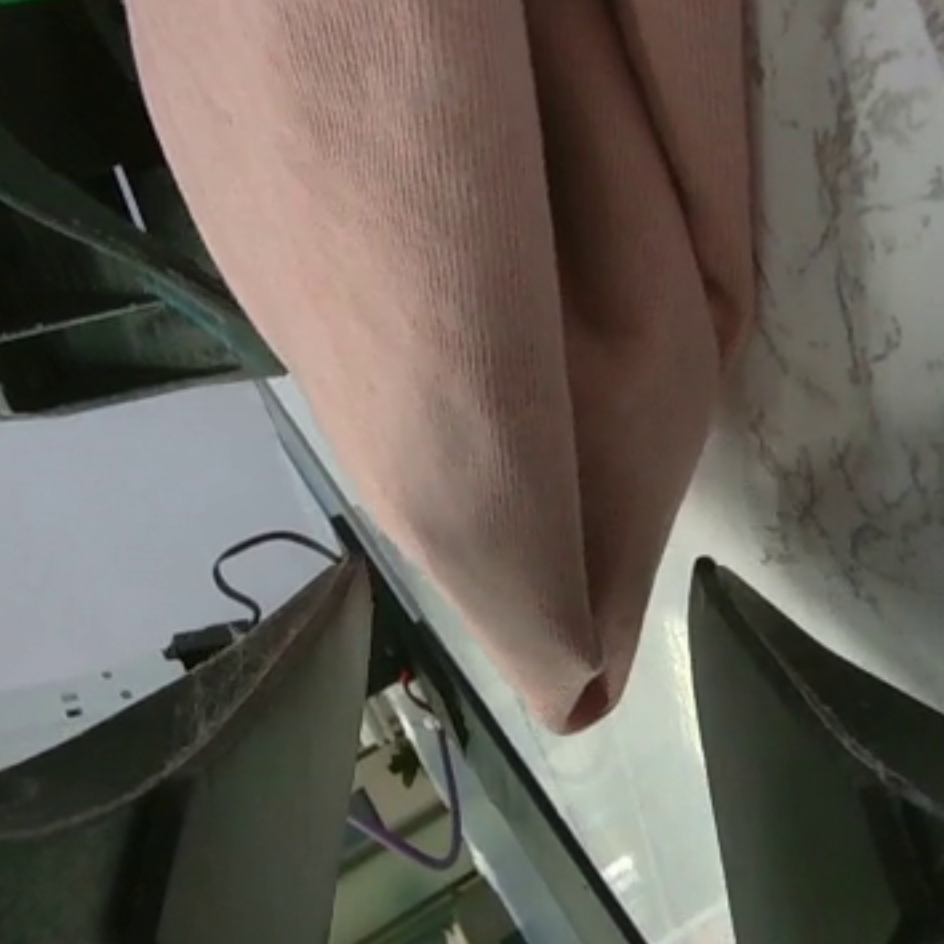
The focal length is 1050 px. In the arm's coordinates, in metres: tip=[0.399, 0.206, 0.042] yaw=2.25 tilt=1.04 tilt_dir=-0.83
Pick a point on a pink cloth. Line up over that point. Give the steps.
Pink cloth: pixel (444, 65)
Where the gripper would land: (714, 488)
Gap right in the picture ~ -0.010 m
Gap up in the picture ~ 0.079 m
Picture right, in the arm's axes = (cos(yaw), sin(yaw)) = (cos(2.25), sin(2.25)) = (-0.628, 0.778)
Picture up, in the arm's axes = (-sin(yaw), cos(yaw)) = (-0.778, -0.628)
Move = gap right * picture right + gap up * picture up = -0.010 * (-0.628, 0.778) + 0.079 * (-0.778, -0.628) = (-0.055, -0.057) m
Goal = tip + move = (0.399, 0.206) + (-0.055, -0.057) = (0.344, 0.149) m
Distance to move = sqrt((-0.055)**2 + (-0.057)**2) = 0.079 m
Lined up before the move (within 0.02 m)? 0.079 >= 0.02, so no
